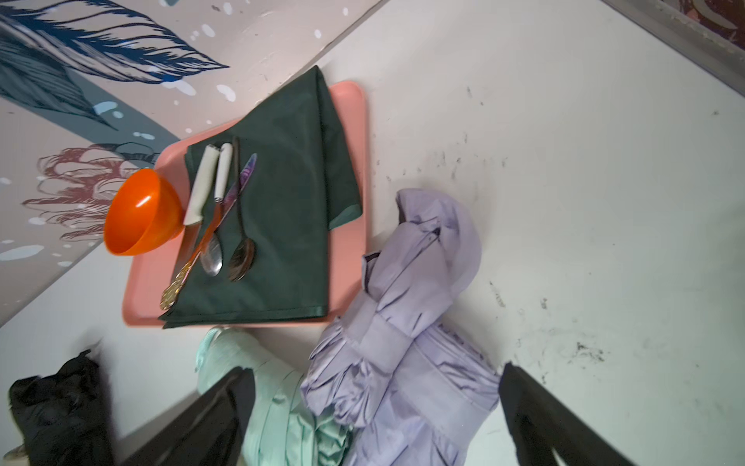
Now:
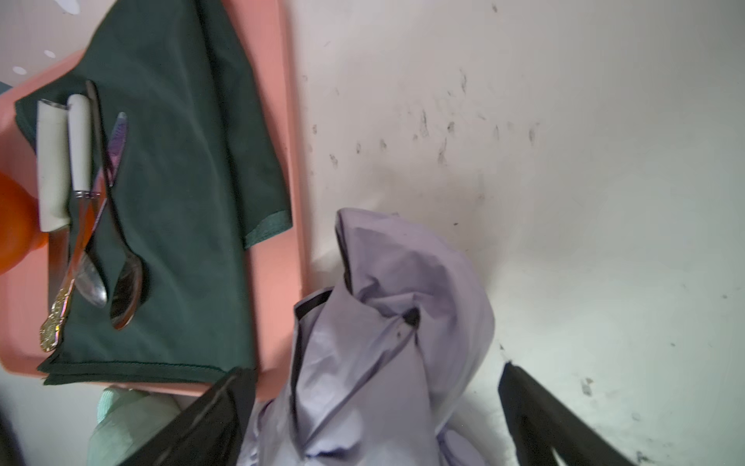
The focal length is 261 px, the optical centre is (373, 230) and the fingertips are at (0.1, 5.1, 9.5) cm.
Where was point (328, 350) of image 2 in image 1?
[393, 252]
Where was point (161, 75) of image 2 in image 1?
[287, 133]
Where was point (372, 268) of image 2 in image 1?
[418, 211]
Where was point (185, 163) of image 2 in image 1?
[295, 180]
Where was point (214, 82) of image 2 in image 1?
[321, 136]
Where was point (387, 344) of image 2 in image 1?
[424, 243]
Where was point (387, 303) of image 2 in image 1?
[424, 225]
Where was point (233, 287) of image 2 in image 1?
[318, 253]
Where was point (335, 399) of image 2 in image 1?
[394, 275]
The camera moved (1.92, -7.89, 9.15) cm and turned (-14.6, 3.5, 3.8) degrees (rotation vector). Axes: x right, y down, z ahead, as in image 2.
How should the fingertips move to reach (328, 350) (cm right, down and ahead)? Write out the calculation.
Match in image 1: (393, 252)
Lens distortion: small
Corrected for the turn = (393, 252) rotated by (14.6, -3.5, -3.8) degrees = (376, 184)
Disparity in y = 184 - 350 = -166 px
Pixels from centre = 184 - 230 = -46 px
Depth = (focal length * move down - pixels from centre * move ahead) / disparity = (261 * (-7.89) - (-46) * 9.15) / (-166) = (-2059.29 - (-420.9)) / (-166) = -1638.39 / (-166) = 9.9 cm
Right of the camera ~ -1.7 cm
Down from the camera ~ 4.2 cm
From the fingertips = (right, down, depth) - fingertips = (-1.7, 4.2, 9.9) - (0.1, 5.1, 9.5) = (-1.8, -0.9, 0.4) cm
Between the fingers? maybe
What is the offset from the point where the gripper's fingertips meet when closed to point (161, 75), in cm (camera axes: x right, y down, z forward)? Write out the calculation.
Match in image 1: (287, 133)
Lens distortion: small
Corrected for the turn = (287, 133) rotated by (14.6, -3.5, -3.8) degrees = (245, 51)
Disparity in x = 245 - 161 = 84 px
Pixels from centre = 245 - 373 = -128 px
Depth = (focal length * move right - pixels from centre * move ahead) / disparity = (261 * 1.92 - (-128) * 9.15) / 84 = (501.12 - (-1171.2)) / 84 = 1672.32 / 84 = 19.9 cm
Right of the camera ~ -16.2 cm
Down from the camera ~ -11.0 cm
From the fingertips = (right, down, depth) - fingertips = (-16.2, -11.0, 19.9) - (0.1, 5.1, 9.5) = (-16.3, -16.1, 10.4) cm
Between the fingers? no
